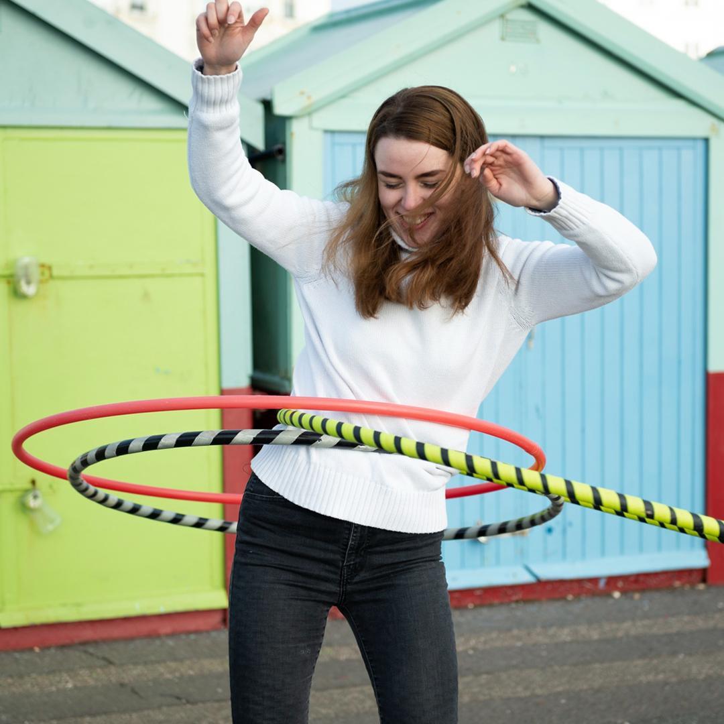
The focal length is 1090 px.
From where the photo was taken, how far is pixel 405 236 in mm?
2543

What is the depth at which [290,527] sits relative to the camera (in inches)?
96.7

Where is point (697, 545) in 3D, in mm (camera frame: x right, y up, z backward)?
(1900, -1039, -6199)

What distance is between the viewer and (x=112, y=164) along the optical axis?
201 inches

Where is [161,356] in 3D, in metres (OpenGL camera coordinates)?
(-0.96, 0.02, -5.27)

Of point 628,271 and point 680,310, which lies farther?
point 680,310

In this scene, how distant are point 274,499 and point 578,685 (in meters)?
2.82

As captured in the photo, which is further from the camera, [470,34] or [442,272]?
[470,34]

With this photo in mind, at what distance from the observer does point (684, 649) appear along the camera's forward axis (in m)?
5.26

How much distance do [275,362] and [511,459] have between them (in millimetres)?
1337

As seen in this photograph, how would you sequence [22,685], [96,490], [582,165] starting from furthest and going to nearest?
1. [582,165]
2. [22,685]
3. [96,490]

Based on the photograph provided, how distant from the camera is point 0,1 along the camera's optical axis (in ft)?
16.0

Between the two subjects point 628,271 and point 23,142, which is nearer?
point 628,271

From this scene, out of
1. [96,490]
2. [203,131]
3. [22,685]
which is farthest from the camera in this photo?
[22,685]

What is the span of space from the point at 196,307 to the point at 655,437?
2620 mm

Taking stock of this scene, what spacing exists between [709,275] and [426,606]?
4.07m

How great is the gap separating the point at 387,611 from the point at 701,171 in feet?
13.9

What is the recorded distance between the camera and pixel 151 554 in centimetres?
536

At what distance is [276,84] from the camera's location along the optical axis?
208 inches

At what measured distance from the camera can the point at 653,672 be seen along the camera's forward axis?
4957mm

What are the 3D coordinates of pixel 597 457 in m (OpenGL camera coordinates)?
(1.28, -0.52, -5.93)

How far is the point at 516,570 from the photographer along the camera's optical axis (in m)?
5.88

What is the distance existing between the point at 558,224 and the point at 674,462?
4031mm
